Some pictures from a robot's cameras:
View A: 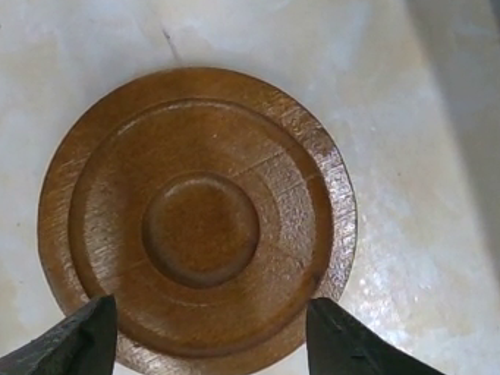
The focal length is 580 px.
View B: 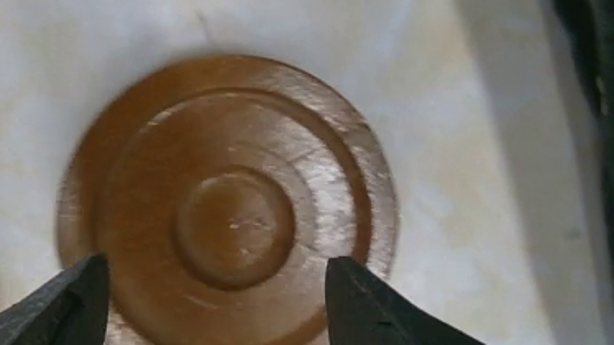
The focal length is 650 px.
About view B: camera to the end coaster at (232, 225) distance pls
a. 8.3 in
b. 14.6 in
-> a
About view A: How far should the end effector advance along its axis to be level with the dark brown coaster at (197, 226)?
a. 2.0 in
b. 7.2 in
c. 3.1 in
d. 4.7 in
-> a
